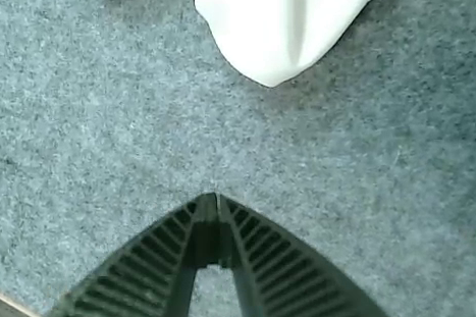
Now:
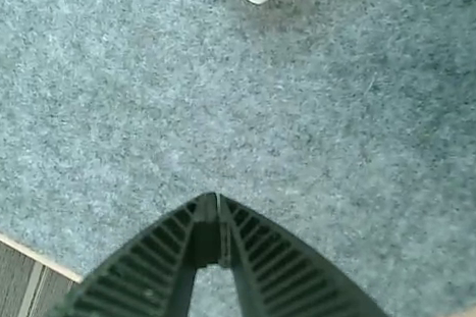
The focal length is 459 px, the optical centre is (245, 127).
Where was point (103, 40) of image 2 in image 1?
[130, 128]
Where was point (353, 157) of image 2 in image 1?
[385, 234]
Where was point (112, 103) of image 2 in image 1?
[142, 188]
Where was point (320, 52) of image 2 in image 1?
[341, 128]
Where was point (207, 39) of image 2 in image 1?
[227, 121]
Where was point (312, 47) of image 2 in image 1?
[332, 123]
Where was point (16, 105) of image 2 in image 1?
[55, 193]
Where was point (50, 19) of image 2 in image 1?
[82, 111]
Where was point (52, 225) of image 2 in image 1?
hidden
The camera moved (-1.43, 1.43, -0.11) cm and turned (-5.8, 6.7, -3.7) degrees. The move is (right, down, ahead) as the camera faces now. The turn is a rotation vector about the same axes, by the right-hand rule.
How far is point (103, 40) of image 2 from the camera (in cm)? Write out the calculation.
Same point in image 1: (130, 128)
Lens distortion: small
Without the rotation = (130, 128) rotated by (5.8, -6.7, 3.7) degrees = (72, 71)
Shift in x = 72 - 103 = -31 px
Pixels from centre = 72 - 245 = -173 px
Depth = (focal length · move right - pixels from centre · move ahead) / shift = (459 · (-1.43) - (-173) · (-0.11)) / (-31) = (-656.37 - 19.03) / (-31) = -675.4 / (-31) = 21.8 cm
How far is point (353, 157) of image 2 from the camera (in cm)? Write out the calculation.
Same point in image 1: (385, 234)
Lens distortion: small
Without the rotation = (385, 234) rotated by (5.8, -6.7, 3.7) degrees = (321, 190)
Shift in y = 190 - 157 = 33 px
Pixels from centre = 190 - 127 = 63 px
Depth = (focal length · move down - pixels from centre · move ahead) / shift = (459 · 1.43 - 63 · (-0.11)) / 33 = (656.37 - (-6.93)) / 33 = 663.3 / 33 = 20.1 cm
